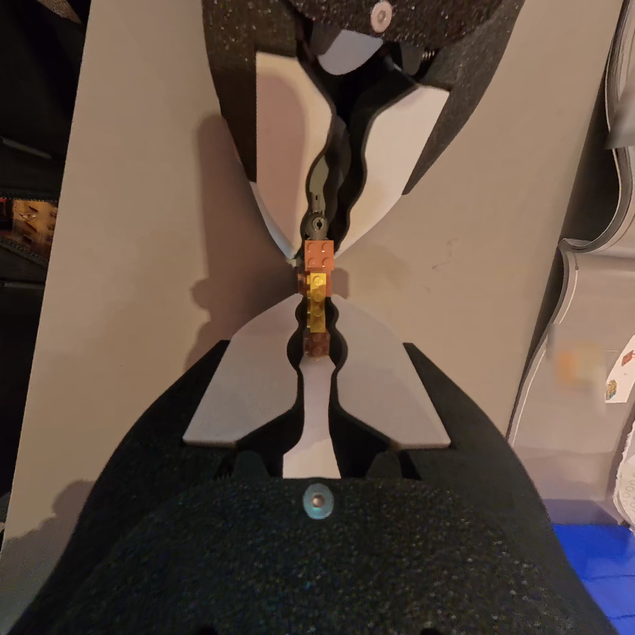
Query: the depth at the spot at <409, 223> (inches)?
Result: 7 in.
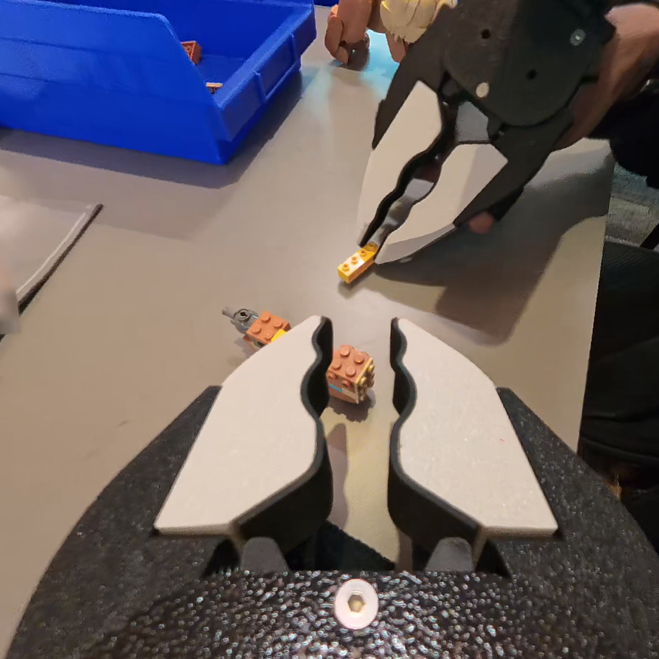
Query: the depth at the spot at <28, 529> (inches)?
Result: 7 in.
